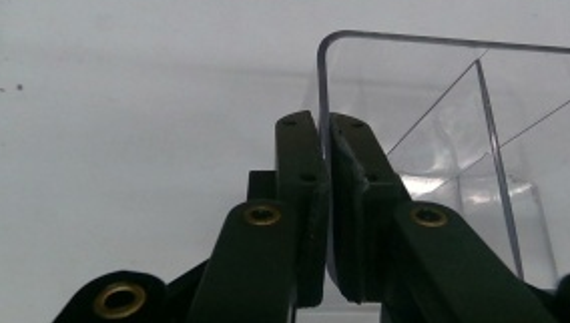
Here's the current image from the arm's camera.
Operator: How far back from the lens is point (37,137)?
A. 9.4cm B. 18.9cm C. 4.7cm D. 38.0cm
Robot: B
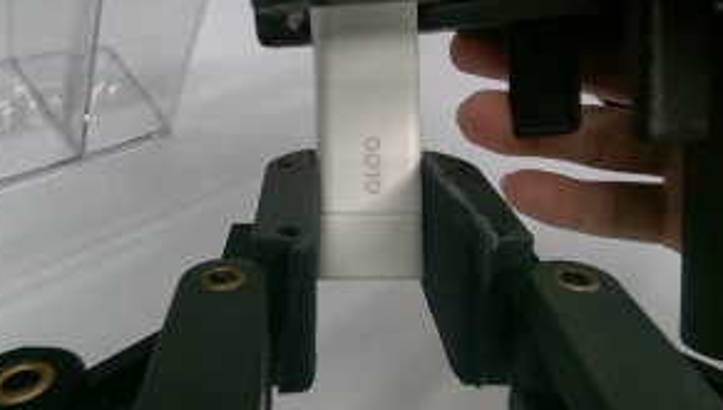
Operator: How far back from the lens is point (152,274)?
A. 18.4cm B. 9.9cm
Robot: A
